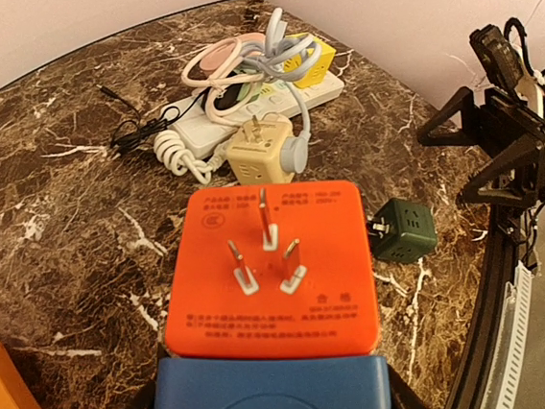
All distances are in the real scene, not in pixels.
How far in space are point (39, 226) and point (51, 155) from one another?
3.69 inches

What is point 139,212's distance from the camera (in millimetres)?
315

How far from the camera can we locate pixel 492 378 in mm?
317

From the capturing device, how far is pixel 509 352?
347 millimetres

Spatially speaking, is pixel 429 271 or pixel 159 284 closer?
pixel 159 284

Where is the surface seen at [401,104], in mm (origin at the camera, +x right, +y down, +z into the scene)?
(258, -201, 605)

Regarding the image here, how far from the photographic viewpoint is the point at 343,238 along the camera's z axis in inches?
3.88

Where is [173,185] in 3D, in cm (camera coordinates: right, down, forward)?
(-10.7, -2.0, 34.5)

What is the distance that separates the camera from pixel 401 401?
7.1 centimetres

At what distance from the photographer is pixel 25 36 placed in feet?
1.146

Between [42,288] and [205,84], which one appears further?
[205,84]

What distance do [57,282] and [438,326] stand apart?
413mm

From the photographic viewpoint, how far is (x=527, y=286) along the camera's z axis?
0.430 metres

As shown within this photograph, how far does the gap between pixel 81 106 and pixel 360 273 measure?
41.7 cm

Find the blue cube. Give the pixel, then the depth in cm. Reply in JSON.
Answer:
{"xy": [273, 402], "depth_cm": 6.7}

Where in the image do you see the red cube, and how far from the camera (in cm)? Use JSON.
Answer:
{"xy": [270, 269], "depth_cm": 9.5}

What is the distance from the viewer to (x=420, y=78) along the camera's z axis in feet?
2.309

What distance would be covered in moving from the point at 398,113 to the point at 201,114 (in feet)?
1.277

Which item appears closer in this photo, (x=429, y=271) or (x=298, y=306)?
(x=298, y=306)
